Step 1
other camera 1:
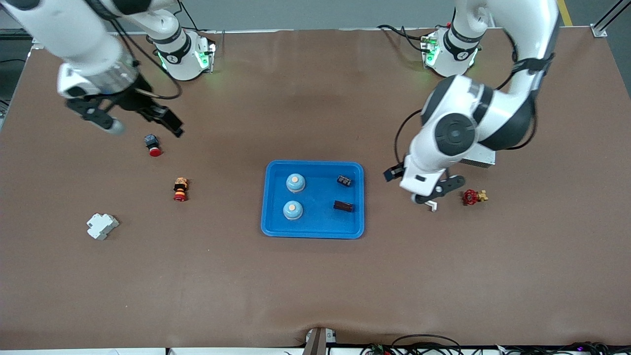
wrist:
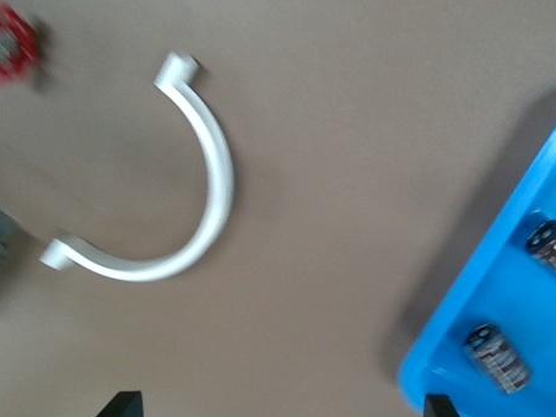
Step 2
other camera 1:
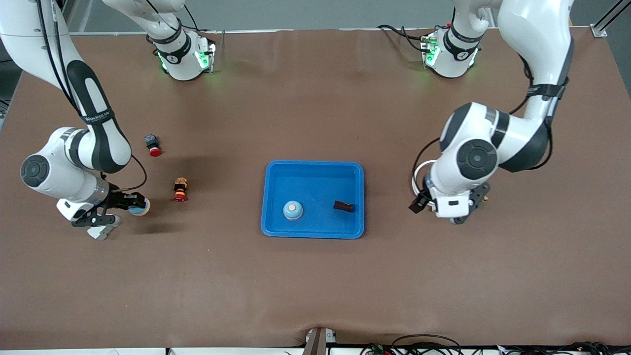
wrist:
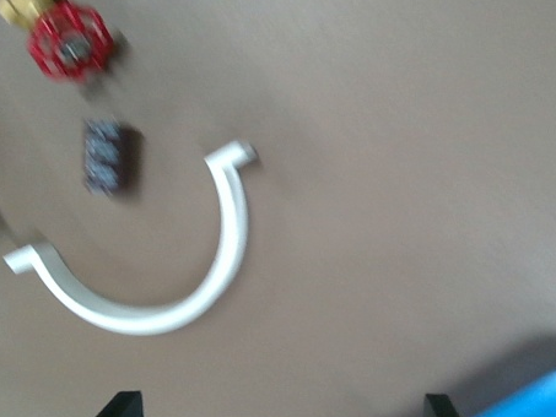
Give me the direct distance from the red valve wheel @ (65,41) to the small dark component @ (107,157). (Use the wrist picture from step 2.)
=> Approximately 7.3cm
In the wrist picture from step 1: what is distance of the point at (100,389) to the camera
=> Approximately 44.2cm
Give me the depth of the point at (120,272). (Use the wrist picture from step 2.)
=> Approximately 36.5cm
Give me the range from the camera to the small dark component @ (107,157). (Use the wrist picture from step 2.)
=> Approximately 32.5cm
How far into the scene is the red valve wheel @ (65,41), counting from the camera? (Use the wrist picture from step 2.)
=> Approximately 30.7cm
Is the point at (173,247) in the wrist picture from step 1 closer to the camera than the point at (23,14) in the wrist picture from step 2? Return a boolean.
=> False
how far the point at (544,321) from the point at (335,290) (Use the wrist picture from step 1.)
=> Approximately 16.1cm
